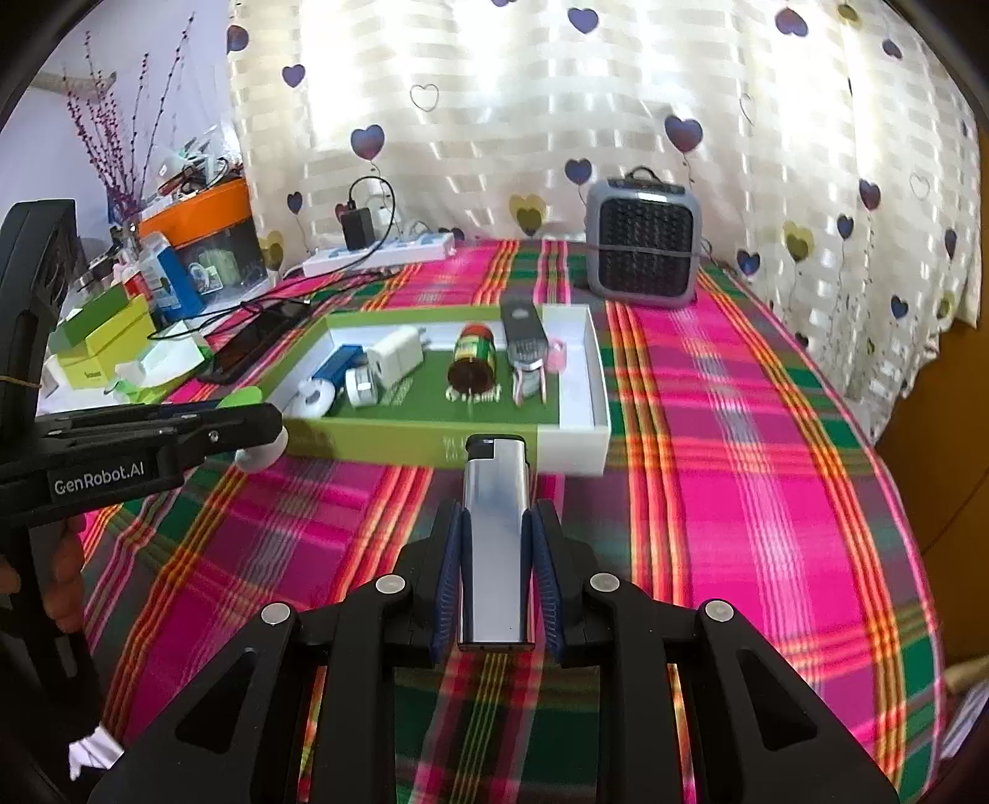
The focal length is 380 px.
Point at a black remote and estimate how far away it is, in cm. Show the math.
Pixel: (520, 319)
Edge pixels: (506, 337), (543, 331)
Span in the image = √((543 − 506)² + (337 − 331)²) = 37 px
Real span ≈ 2.5 cm
Distance from the camera = focal length × real span / span in the image = 380 × 2.5 / 37 = 25.7 cm
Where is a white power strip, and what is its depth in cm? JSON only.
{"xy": [431, 247], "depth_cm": 51.5}
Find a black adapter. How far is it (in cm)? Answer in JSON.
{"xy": [358, 230], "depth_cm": 52.8}
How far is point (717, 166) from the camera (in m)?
0.410
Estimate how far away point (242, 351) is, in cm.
35.0
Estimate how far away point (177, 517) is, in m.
0.195
